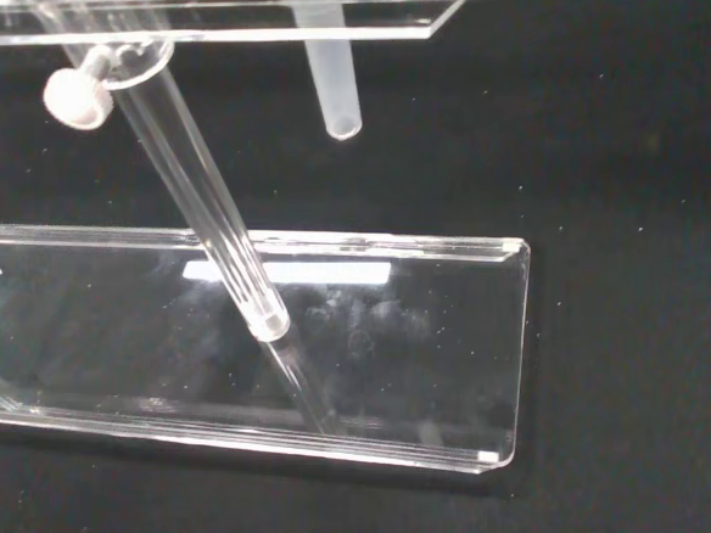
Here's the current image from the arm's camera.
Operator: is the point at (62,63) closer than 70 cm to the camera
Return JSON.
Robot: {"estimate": true}
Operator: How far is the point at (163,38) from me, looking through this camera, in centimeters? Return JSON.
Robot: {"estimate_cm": 13.6}
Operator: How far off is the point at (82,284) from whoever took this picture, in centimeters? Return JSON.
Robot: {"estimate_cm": 33.8}
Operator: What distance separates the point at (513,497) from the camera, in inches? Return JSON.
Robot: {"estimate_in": 9.6}
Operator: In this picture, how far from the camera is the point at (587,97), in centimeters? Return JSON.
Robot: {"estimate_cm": 34.9}
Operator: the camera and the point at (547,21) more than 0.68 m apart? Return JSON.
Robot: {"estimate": false}
